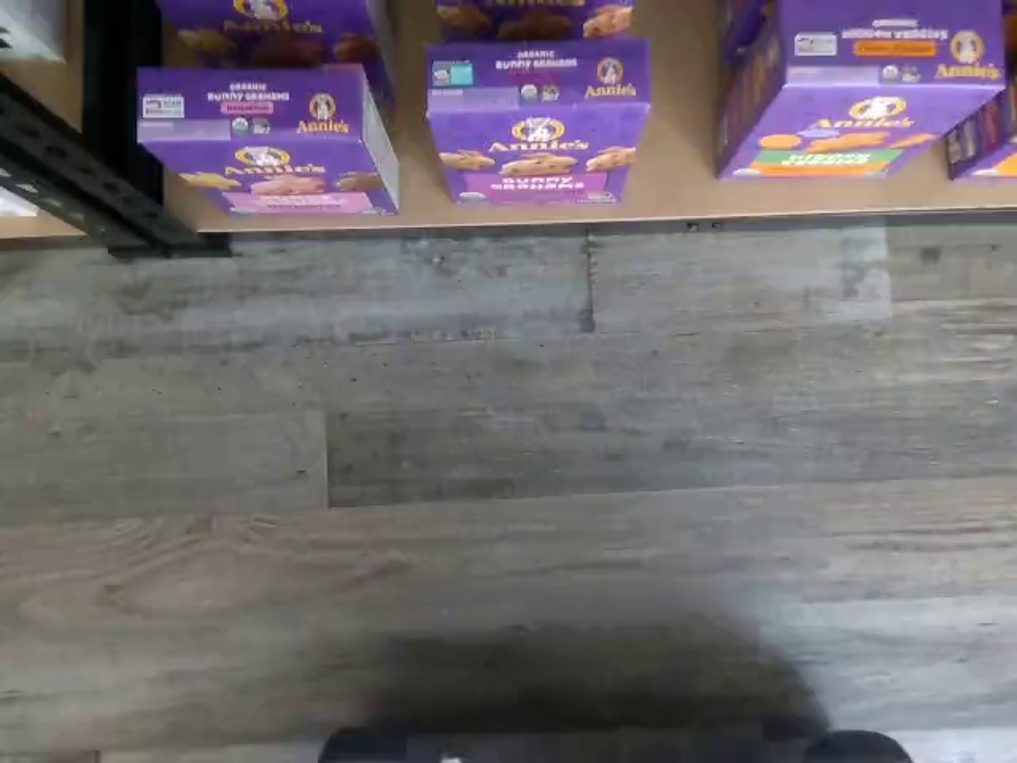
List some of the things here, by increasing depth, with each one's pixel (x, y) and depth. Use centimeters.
purple snack box: [258, 142], 59.5 cm
purple snack box: [857, 88], 59.6 cm
purple snack box: [534, 123], 61.0 cm

